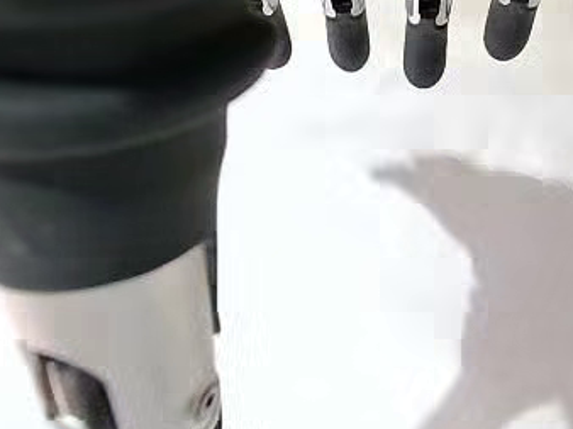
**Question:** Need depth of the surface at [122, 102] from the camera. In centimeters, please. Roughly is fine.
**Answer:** 5 cm.

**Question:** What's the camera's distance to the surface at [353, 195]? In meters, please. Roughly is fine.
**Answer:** 0.27 m.

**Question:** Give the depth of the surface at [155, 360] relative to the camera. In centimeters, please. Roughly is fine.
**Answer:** 8 cm.

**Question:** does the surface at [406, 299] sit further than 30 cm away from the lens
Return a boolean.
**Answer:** False

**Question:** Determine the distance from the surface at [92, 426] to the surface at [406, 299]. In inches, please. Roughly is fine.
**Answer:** 7 in.

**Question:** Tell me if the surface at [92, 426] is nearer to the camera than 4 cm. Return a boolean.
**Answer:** False

